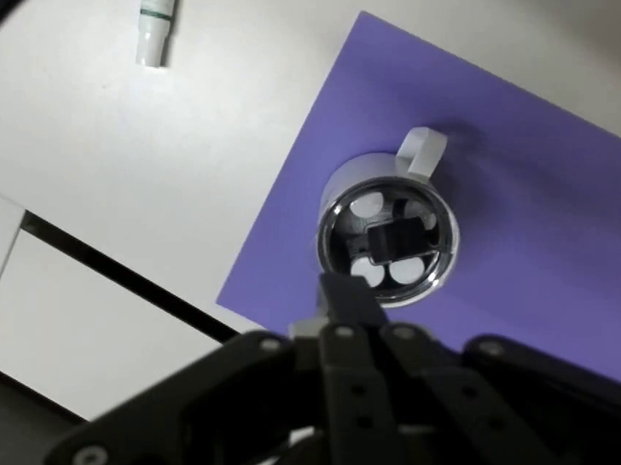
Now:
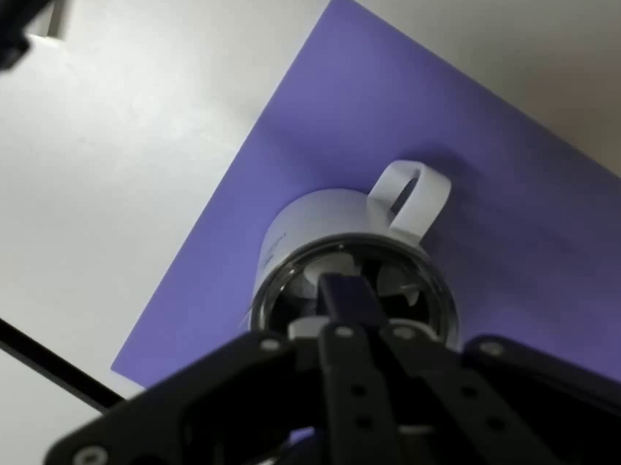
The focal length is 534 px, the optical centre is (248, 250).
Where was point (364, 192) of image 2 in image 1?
[393, 153]
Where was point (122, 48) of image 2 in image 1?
[211, 68]
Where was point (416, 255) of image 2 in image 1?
[424, 189]
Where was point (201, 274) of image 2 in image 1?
[278, 227]
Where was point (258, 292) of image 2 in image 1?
[321, 224]
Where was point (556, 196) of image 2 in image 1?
[543, 142]
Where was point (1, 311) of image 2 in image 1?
[134, 267]
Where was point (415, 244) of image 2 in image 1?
[426, 182]
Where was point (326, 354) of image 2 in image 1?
on the gripper
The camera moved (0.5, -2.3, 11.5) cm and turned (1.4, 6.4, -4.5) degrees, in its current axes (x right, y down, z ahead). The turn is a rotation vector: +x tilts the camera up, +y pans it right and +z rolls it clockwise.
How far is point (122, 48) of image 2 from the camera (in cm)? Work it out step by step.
Same point in image 1: (211, 68)
Lens distortion: small
Without the rotation = (211, 68) rotated by (-1.4, -6.4, 4.5) degrees = (165, 76)
Disparity in x = 165 - 122 = 43 px
Pixels from centre = 165 - 248 = -83 px
Depth = (focal length * move right - pixels from centre * move ahead) / disparity = (534 * 0.5 - (-83) * 11.5) / 43 = (267 - (-954.5)) / 43 = 1221.5 / 43 = 28.4 cm
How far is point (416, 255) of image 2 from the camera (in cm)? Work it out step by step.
Same point in image 1: (424, 189)
Lens distortion: small
Without the rotation = (424, 189) rotated by (-1.4, -6.4, 4.5) degrees = (363, 215)
Disparity in x = 363 - 416 = -53 px
Pixels from centre = 363 - 248 = 115 px
Depth = (focal length * move right - pixels from centre * move ahead) / disparity = (534 * 0.5 - 115 * 11.5) / (-53) = (267 - 1322.5) / (-53) = -1055.5 / (-53) = 19.9 cm
